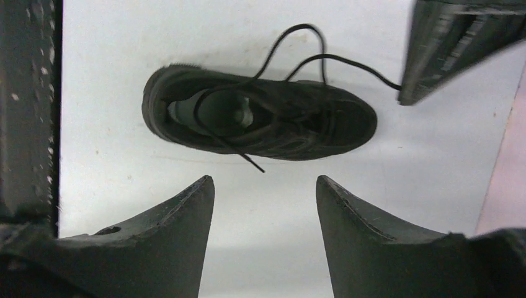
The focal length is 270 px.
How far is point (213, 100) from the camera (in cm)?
25.3
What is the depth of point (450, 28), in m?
0.179
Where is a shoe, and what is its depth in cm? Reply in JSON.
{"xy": [300, 120], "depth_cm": 25.9}
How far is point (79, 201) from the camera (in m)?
0.308
